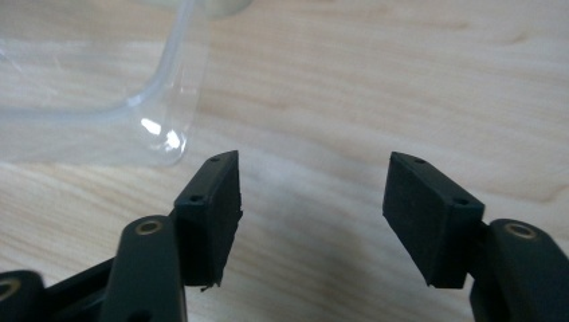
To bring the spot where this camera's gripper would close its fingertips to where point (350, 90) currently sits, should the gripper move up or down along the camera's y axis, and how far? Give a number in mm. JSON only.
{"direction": "up", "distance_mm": 47}

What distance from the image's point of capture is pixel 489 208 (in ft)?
0.416

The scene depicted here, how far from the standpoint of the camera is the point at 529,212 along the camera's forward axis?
0.413 feet

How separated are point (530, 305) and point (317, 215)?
0.085m

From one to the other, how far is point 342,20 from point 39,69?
7.26 inches

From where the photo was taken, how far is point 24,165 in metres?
0.141

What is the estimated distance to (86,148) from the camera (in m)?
0.145

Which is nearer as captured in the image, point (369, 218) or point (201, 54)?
point (369, 218)

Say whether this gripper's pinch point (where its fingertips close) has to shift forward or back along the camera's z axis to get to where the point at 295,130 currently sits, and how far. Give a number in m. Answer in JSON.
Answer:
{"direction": "forward", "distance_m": 0.035}

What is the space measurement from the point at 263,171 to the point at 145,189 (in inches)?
2.17

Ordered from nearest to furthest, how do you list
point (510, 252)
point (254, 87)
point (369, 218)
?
1. point (510, 252)
2. point (369, 218)
3. point (254, 87)

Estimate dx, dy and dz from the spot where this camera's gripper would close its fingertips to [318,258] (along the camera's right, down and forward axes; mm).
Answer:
(5, 31, 7)

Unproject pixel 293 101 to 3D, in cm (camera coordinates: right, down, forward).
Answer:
(0.5, -3.2, 15.5)

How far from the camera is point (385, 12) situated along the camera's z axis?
7.31 inches

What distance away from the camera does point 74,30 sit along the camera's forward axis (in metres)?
0.184

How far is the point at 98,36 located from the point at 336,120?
0.515 ft

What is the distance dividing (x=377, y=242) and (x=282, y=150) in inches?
2.34

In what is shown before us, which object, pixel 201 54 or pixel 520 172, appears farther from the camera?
pixel 201 54

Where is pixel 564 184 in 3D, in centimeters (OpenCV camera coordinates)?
(12.7, 1.0, 13.1)

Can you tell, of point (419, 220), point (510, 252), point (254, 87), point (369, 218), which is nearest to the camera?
point (510, 252)

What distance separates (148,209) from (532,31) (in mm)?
238

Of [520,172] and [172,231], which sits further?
[520,172]

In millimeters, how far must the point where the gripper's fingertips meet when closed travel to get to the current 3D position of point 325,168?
28

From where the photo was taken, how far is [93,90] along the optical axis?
0.162 m

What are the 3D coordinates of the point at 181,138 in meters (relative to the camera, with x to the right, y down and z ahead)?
(-0.051, -0.012, 0.146)

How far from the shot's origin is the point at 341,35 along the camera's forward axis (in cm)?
17.7

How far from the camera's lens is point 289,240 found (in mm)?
123
